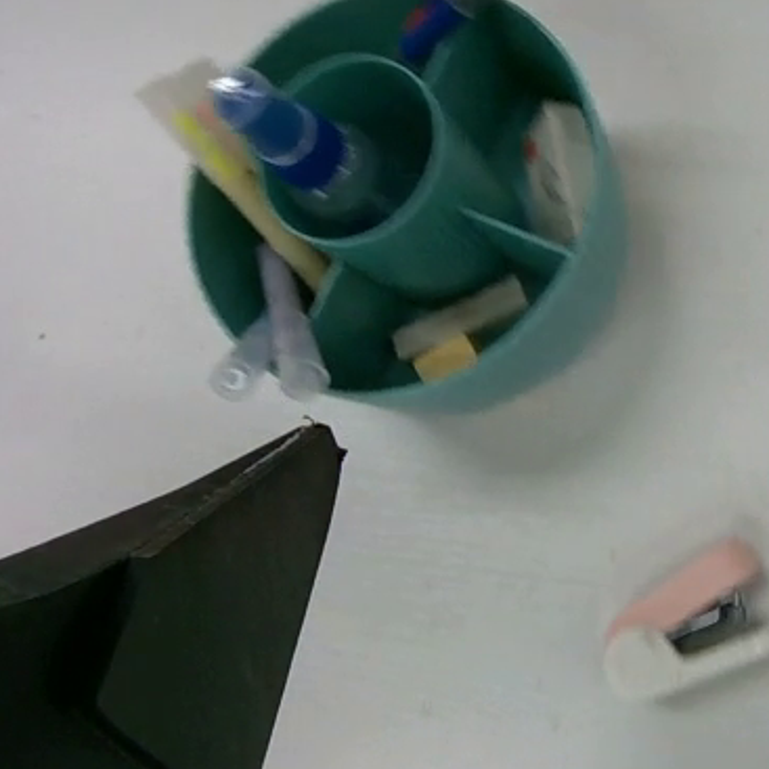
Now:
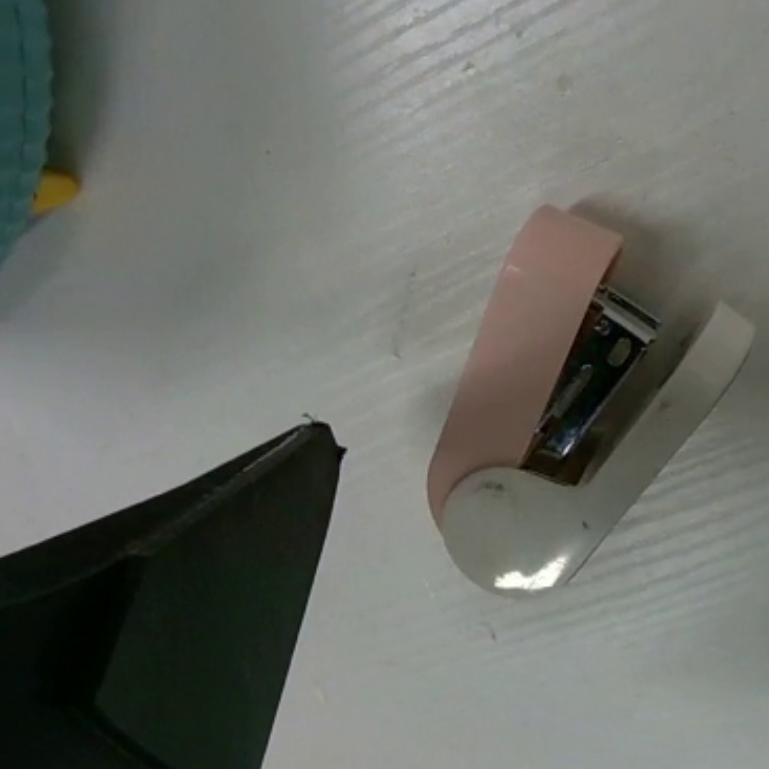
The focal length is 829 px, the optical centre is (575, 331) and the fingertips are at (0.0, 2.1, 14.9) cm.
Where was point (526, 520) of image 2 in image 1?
[656, 662]
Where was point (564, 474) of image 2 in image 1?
[679, 652]
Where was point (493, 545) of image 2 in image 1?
[632, 667]
